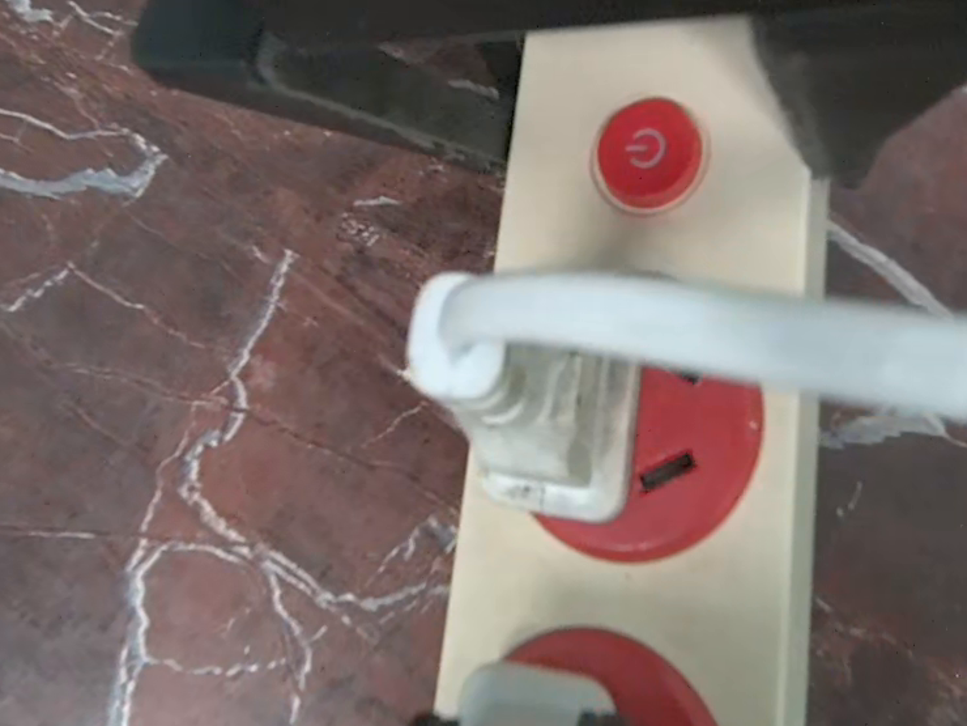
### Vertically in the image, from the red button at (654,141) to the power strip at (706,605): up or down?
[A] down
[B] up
[A] down

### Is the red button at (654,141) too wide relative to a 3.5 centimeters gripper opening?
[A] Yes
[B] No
[B] No

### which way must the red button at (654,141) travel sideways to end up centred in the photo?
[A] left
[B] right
[A] left

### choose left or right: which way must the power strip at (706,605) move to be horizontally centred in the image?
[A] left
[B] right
[A] left

